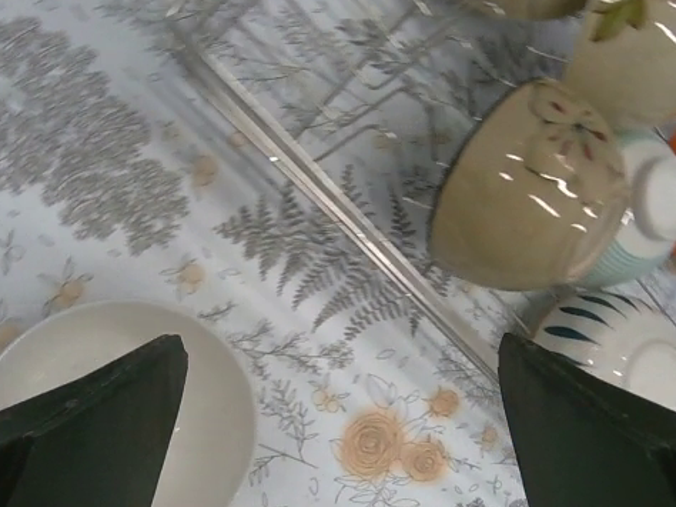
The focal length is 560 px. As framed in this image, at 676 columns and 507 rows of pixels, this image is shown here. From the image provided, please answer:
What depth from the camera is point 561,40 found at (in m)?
0.398

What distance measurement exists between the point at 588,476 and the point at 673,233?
282mm

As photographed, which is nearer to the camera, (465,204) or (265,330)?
(465,204)

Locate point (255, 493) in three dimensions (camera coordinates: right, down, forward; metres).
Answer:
(-0.048, 0.140, 0.321)

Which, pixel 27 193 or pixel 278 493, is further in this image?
pixel 278 493

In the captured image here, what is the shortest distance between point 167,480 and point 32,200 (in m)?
0.156

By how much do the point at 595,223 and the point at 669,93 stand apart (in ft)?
0.296

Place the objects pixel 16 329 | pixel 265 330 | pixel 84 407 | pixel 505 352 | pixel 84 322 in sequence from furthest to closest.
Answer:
pixel 265 330
pixel 16 329
pixel 84 322
pixel 505 352
pixel 84 407

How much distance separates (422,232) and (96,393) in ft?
0.916

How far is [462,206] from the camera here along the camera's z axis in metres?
0.255

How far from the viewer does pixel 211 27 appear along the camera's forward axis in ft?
1.029

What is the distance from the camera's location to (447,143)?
36.5 centimetres

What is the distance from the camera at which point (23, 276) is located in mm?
280

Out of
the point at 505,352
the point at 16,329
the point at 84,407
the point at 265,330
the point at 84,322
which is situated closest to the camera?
the point at 84,407

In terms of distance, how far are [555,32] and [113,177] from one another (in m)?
0.312

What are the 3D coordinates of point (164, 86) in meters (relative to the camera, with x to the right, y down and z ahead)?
(-0.093, -0.089, 0.304)

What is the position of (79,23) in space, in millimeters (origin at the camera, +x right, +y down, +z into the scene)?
(-132, -117, 290)

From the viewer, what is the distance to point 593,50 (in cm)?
27.5

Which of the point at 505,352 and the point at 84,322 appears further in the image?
the point at 84,322

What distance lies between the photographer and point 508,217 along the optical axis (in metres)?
0.248

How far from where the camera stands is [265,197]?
1.062 ft

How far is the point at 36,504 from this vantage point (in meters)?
0.079

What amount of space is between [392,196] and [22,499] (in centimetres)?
29.5
